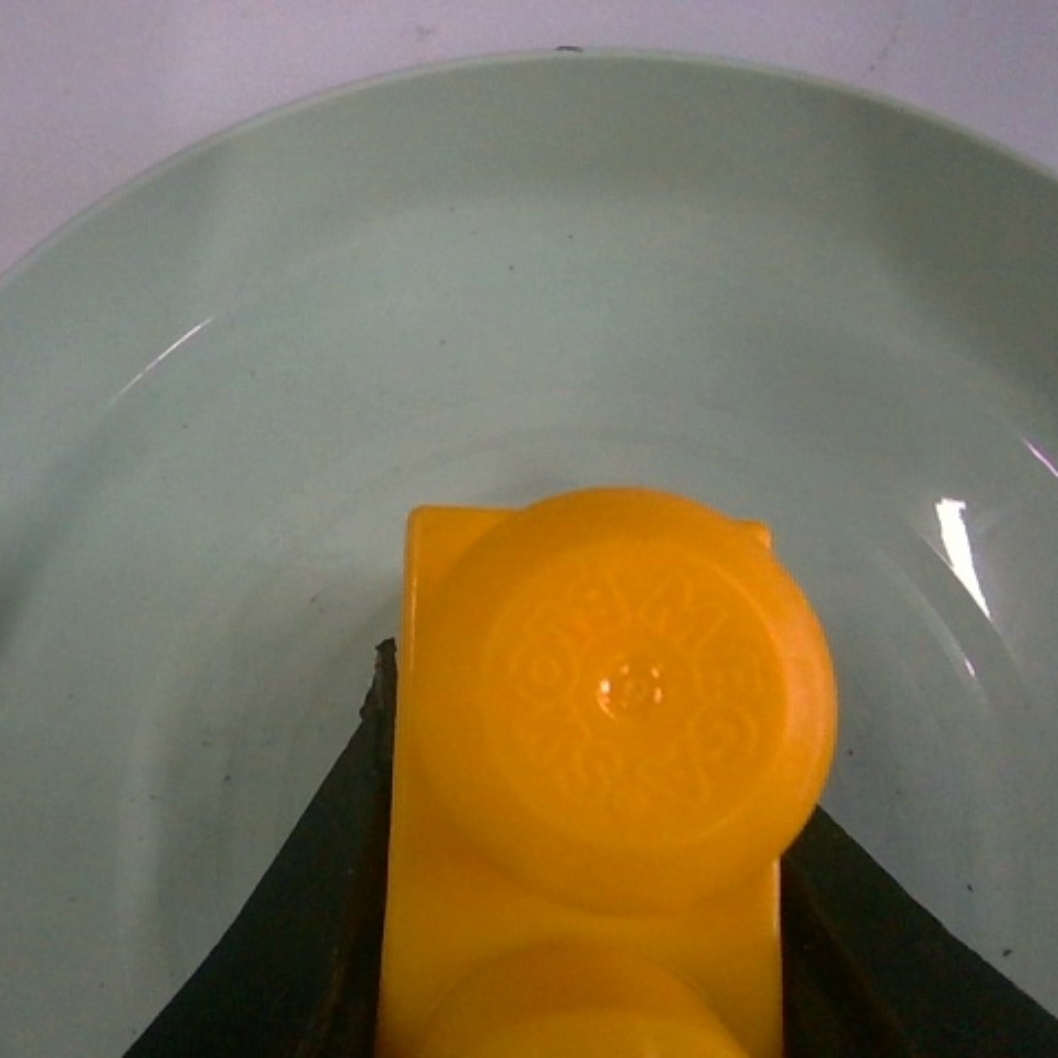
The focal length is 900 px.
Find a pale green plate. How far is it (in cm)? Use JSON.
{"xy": [133, 554], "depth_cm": 11.0}
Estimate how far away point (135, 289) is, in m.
0.110
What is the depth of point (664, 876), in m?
0.061
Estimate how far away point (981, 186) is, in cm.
10.2
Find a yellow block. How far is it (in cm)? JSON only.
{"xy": [616, 752], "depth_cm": 6.1}
